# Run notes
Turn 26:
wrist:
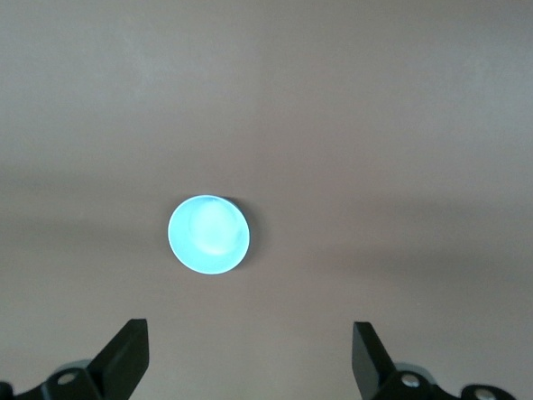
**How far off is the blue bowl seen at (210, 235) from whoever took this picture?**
548 millimetres

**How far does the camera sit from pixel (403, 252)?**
530 millimetres

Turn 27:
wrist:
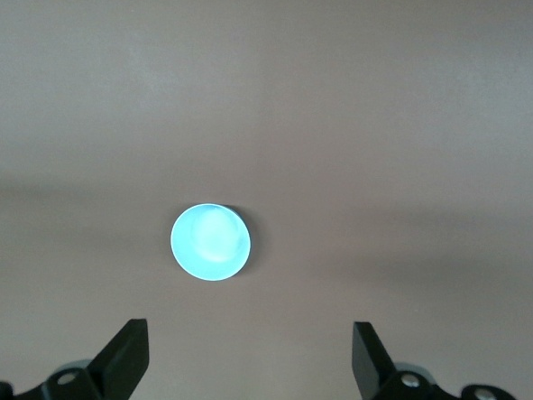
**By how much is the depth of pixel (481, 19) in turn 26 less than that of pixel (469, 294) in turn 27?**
93 millimetres

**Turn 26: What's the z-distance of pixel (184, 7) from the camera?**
477 millimetres

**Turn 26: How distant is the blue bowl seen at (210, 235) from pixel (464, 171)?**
390 millimetres

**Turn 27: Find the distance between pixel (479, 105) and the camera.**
487 millimetres

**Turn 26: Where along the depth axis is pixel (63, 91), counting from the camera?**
517 millimetres

